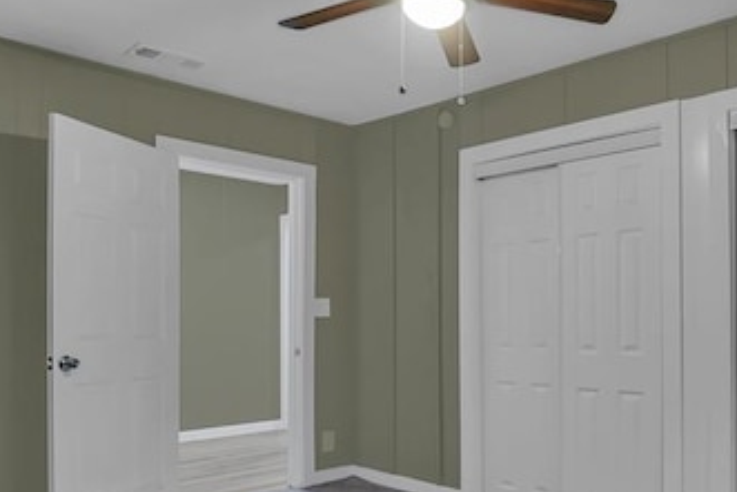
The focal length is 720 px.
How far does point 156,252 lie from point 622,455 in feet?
9.07

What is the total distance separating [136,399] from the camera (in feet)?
12.9

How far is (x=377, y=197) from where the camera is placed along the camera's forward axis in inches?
200

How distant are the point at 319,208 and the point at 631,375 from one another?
2.45m

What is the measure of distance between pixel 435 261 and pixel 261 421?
336 centimetres

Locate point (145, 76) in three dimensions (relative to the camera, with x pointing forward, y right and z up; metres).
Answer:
(4.31, -1.26, 0.95)

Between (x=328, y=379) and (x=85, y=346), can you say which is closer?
(x=85, y=346)

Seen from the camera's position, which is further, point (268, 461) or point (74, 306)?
point (268, 461)

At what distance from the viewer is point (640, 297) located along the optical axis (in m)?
3.54

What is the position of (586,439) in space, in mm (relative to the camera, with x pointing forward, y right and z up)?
(3703, 1177, -1045)

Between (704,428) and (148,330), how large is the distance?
9.64 ft

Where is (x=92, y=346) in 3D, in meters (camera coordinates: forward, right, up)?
(3.66, -1.37, -0.51)

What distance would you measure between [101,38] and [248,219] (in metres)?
3.57

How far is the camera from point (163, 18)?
3.50m

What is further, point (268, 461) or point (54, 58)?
point (268, 461)

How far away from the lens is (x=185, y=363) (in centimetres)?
662

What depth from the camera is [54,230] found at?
3.48 metres

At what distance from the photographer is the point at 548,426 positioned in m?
3.92

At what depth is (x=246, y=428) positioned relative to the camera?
22.8ft

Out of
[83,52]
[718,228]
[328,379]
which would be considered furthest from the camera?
[328,379]

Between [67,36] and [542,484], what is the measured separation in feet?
11.2

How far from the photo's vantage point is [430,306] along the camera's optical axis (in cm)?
462

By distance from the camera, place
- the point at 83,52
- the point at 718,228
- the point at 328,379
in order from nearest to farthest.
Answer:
the point at 718,228, the point at 83,52, the point at 328,379
